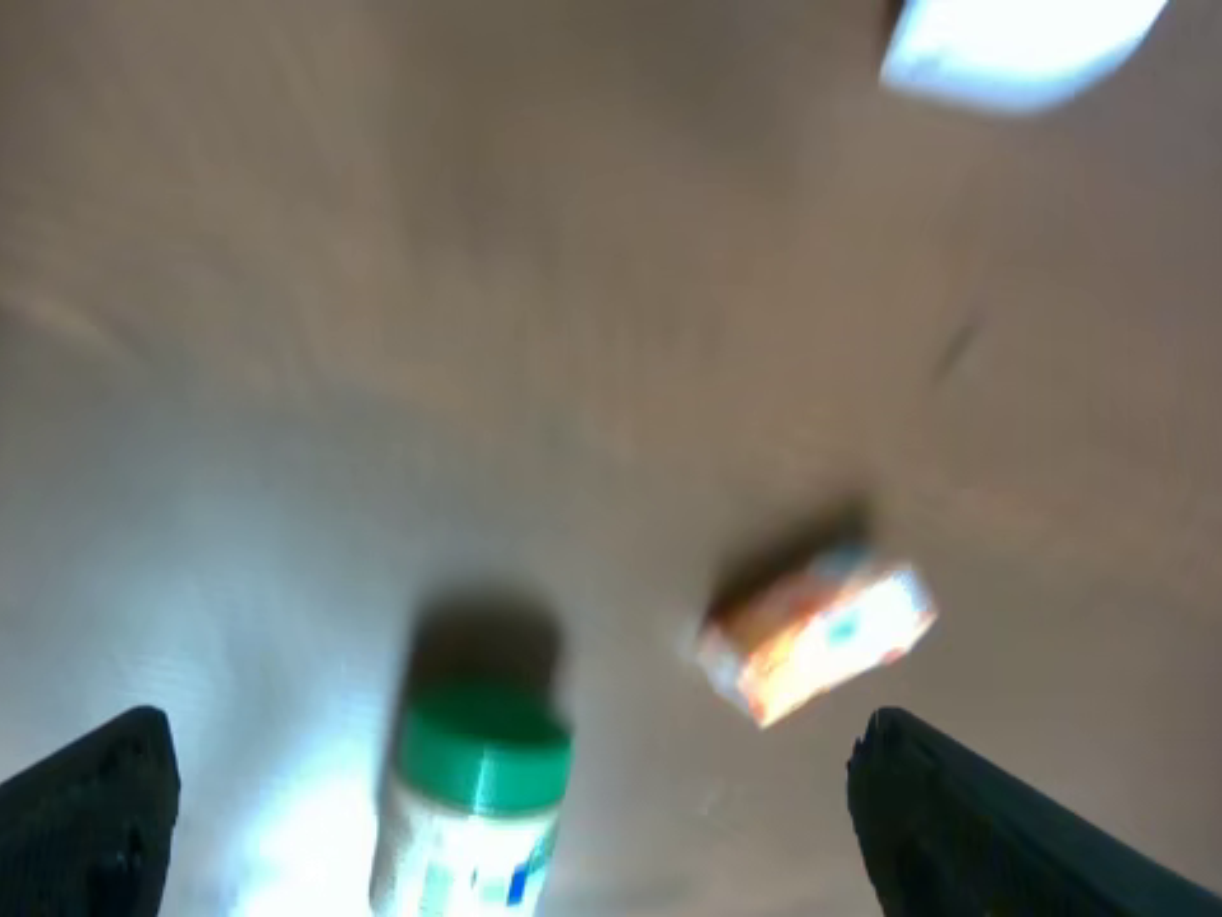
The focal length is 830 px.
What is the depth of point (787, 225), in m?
0.362
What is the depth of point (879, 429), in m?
0.377
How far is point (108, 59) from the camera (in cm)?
31.3
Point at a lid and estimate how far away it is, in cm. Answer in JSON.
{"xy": [484, 747], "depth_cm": 30.1}
